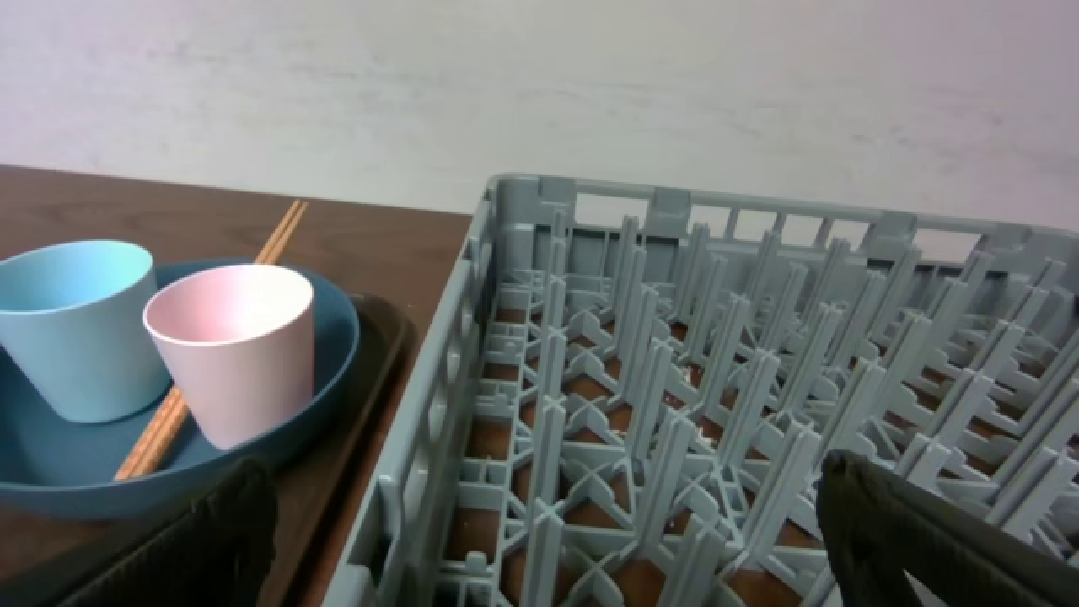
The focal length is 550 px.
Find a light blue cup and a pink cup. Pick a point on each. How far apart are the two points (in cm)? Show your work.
Light blue cup: at (76, 285), depth ≈ 31.0 cm
Pink cup: at (230, 319), depth ≈ 30.6 cm
Difference across the image ≈ 9.4 cm
Depth difference = 31.0 - 30.6 = 0.4 cm
Straight-line distance = √(difference across the image² + depth difference²) = √(9.4² + 0.4²) = 9.4 cm
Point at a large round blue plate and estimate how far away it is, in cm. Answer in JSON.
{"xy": [61, 456], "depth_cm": 28.5}
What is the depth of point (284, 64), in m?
0.557
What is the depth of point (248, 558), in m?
0.087
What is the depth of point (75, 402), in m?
0.292
